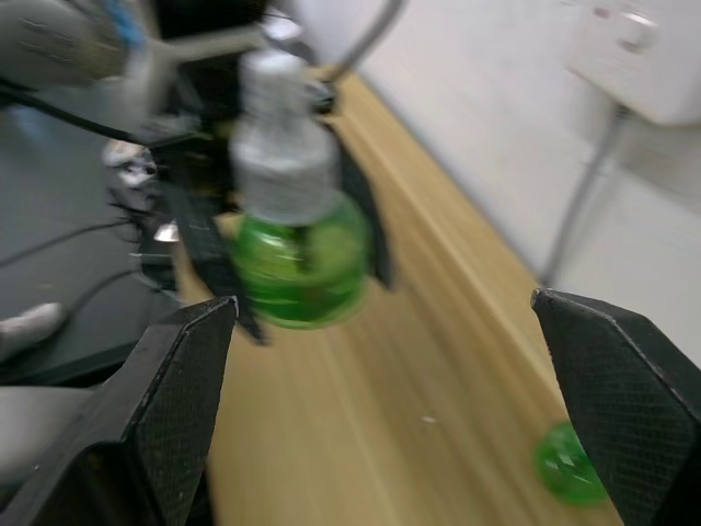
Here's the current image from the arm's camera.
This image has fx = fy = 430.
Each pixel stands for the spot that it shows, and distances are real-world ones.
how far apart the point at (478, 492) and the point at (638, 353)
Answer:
About 9.4 in.
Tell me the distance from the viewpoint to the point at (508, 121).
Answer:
Around 14.6 in.
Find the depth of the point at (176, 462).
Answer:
About 2.6 in.
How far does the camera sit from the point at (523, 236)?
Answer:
15.6 in from the camera.
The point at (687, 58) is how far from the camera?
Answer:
About 7.3 in from the camera.
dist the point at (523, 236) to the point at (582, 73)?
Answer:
Around 7.2 in, point to point.
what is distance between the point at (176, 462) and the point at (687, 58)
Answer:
About 9.6 in.
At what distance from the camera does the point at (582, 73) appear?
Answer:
It's 9.3 in away.
